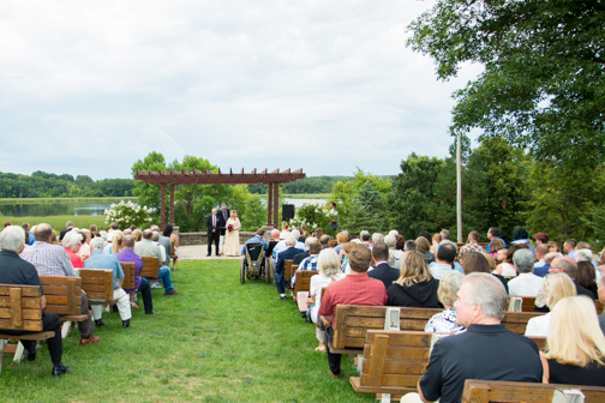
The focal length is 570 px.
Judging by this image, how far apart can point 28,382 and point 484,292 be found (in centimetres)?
463

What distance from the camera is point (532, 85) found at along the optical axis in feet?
48.9

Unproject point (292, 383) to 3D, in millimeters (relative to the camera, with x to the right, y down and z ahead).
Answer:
(-132, 2015, 6264)

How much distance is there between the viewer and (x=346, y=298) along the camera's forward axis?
6.45 meters

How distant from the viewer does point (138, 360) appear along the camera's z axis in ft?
22.5

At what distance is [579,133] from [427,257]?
6.42m

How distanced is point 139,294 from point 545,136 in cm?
1055

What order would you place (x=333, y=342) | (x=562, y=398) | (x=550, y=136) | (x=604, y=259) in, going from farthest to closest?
1. (x=550, y=136)
2. (x=604, y=259)
3. (x=333, y=342)
4. (x=562, y=398)

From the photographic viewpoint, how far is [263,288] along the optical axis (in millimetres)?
13951

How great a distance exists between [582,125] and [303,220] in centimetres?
1621

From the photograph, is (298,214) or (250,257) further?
(298,214)

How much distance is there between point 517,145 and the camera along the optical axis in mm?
16332

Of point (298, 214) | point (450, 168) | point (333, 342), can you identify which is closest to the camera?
point (333, 342)

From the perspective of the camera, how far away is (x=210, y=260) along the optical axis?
2038cm

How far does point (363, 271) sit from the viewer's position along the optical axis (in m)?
6.62

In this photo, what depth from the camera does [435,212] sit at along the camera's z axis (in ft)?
149

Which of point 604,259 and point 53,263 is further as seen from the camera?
point 604,259

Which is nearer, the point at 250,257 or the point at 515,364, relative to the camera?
the point at 515,364

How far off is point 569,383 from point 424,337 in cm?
131

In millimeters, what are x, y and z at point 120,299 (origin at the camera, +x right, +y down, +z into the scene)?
(-2867, 1545, 8632)

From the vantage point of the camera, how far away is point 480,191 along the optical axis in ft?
151

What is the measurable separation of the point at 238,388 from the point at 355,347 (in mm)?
1328

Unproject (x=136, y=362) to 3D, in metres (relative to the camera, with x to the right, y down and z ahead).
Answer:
(-2.05, 1.99, 6.75)
